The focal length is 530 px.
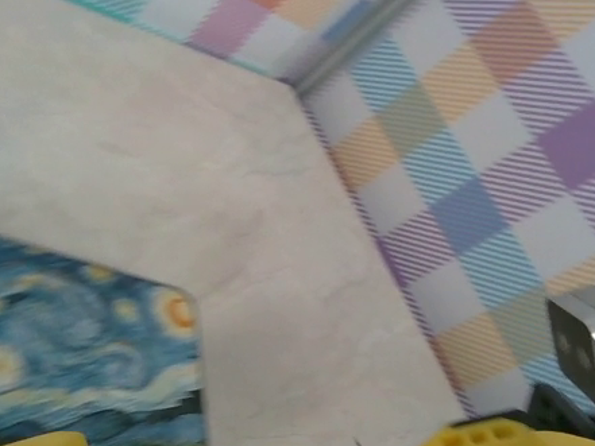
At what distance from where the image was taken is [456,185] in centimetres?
78.6

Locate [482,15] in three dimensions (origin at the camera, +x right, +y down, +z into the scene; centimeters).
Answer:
(26.3, -29.4, 76.8)

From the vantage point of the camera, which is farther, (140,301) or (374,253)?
(374,253)

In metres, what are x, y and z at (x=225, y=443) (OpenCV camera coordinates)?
(-0.053, 0.164, 0.382)

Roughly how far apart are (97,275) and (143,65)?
36.1 centimetres

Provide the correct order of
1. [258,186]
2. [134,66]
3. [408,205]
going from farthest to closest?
[408,205]
[258,186]
[134,66]

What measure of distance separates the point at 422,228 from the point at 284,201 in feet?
0.87

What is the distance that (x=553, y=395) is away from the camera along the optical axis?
265 millimetres

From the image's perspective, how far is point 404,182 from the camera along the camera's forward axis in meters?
0.83

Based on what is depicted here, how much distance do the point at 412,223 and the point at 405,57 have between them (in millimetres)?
256

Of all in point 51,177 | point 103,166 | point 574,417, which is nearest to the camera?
point 574,417

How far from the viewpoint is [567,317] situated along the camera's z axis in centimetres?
22.8

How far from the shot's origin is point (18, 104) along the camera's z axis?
1.373 ft

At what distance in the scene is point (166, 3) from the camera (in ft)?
2.09

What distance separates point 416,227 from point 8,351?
0.67 meters

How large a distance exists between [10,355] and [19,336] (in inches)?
0.42

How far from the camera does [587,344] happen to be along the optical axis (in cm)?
21.4

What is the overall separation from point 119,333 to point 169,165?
0.27m

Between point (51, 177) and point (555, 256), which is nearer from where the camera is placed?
point (51, 177)

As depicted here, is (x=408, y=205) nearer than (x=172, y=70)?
No

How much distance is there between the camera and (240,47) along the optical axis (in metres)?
0.77

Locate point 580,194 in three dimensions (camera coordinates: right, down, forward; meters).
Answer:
(0.372, -0.037, 0.693)

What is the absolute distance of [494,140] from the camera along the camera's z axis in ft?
2.48
